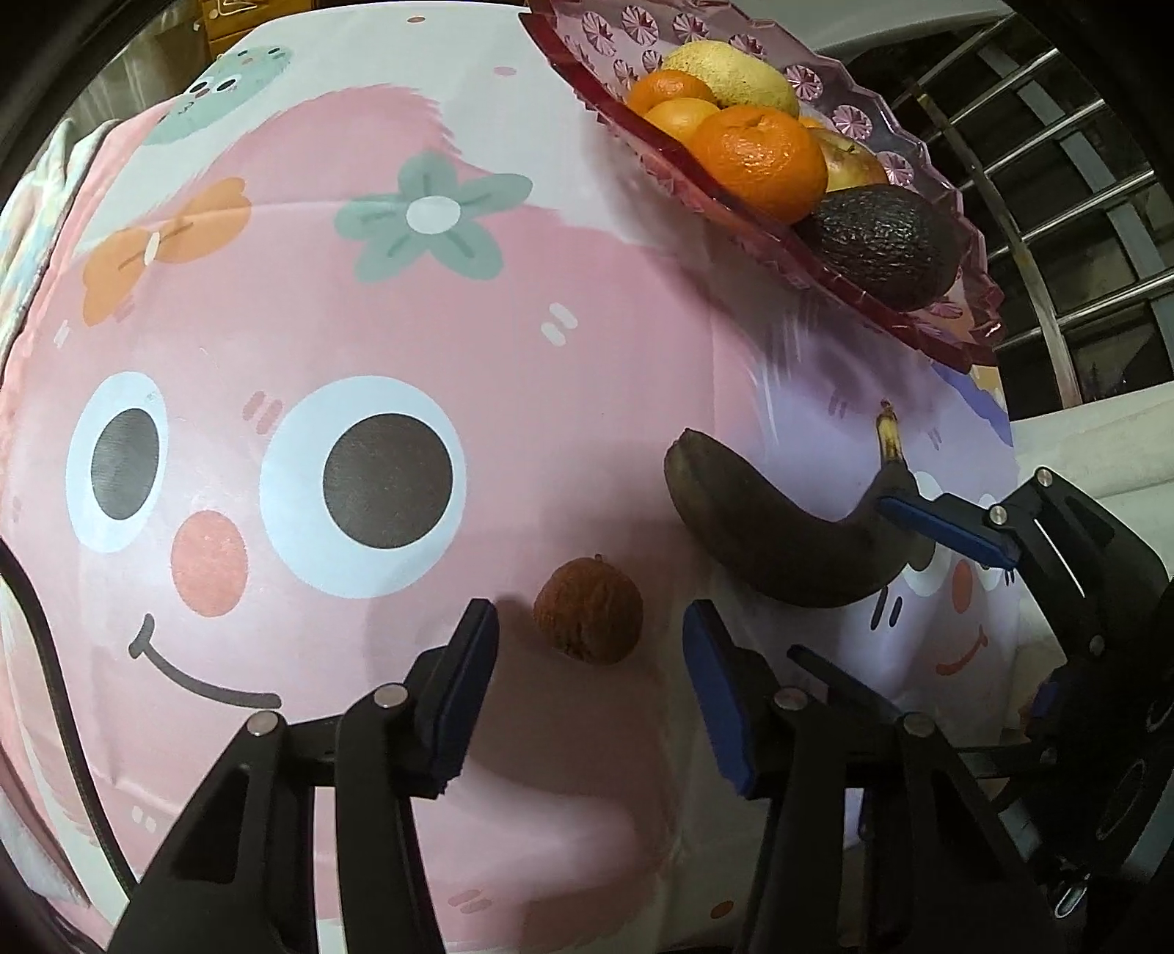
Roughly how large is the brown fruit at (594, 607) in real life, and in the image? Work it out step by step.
True size: about 2.7 cm
Edges: (563, 652), (621, 571)
Size in pixels = sqrt((621 - 563)^2 + (652 - 571)^2) = 100 px
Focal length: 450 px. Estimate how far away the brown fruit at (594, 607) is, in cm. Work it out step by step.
Depth = focal length * true size / size in pixels = 450 * 2.7 / 100 = 12.2 cm
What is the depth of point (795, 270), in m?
0.105
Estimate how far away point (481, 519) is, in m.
0.134
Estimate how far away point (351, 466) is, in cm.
12.5
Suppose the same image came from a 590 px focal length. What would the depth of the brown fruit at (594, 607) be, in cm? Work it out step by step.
Depth = focal length * true size / size in pixels = 590 * 2.7 / 100 = 15.9 cm
